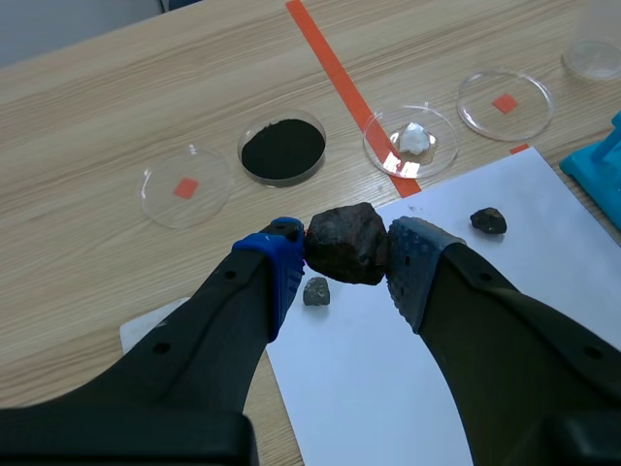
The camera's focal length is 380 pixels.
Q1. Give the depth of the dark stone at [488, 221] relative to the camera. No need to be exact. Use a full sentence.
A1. The dark stone at [488, 221] appears at a camera distance of 311 mm.

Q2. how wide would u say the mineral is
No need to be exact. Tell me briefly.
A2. The breadth of the mineral is about 32 mm.

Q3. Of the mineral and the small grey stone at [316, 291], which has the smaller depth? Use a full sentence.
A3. Between the mineral and the small grey stone at [316, 291], the one that comes first in depth is the mineral.

